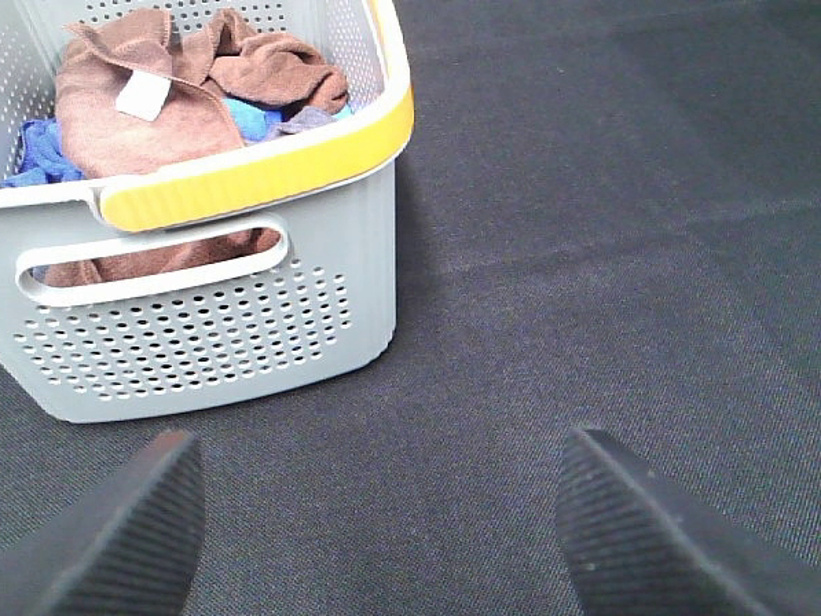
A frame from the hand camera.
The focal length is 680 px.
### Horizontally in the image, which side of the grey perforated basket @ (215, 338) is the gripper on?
right

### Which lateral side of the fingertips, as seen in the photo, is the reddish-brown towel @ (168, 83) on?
left

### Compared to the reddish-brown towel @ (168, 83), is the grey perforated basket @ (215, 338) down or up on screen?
down

